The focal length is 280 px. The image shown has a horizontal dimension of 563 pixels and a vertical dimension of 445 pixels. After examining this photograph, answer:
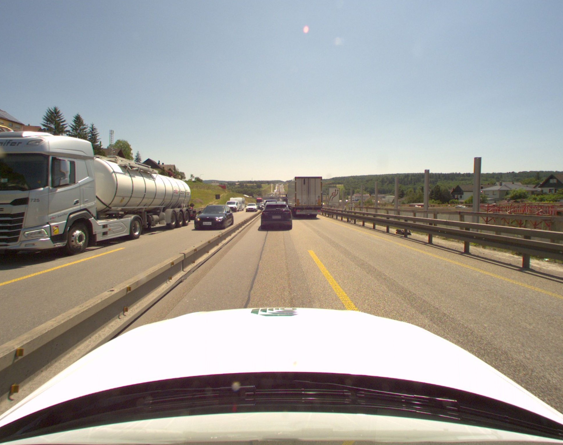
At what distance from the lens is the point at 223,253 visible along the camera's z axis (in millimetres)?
8475

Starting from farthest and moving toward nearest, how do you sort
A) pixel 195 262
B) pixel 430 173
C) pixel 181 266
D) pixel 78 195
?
pixel 430 173 → pixel 78 195 → pixel 195 262 → pixel 181 266

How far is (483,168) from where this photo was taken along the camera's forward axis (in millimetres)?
14969

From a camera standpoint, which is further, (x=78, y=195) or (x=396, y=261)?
(x=78, y=195)

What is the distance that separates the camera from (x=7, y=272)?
20.7 ft

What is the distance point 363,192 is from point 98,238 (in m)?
30.6

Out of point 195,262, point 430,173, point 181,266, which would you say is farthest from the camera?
point 430,173

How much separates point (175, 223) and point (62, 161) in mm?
9225

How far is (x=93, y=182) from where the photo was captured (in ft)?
29.8

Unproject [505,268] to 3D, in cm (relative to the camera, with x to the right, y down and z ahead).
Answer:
(508, 100, 670)

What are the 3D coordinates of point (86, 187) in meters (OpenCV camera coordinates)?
(-6.20, -1.09, 8.57)

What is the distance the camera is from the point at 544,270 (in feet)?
21.1

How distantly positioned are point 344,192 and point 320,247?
3688cm

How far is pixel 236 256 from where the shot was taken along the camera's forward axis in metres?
8.09

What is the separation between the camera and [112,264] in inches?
274

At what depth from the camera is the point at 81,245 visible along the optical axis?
28.9ft

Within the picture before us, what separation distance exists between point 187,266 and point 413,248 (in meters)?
7.18

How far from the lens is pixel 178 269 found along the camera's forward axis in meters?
5.51

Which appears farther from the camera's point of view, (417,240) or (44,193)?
(417,240)

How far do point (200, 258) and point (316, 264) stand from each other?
290 centimetres

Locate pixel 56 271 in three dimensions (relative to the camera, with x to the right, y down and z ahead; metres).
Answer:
(-5.18, 1.10, 6.33)

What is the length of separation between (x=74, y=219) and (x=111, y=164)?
3691 millimetres

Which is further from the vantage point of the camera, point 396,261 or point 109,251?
point 109,251
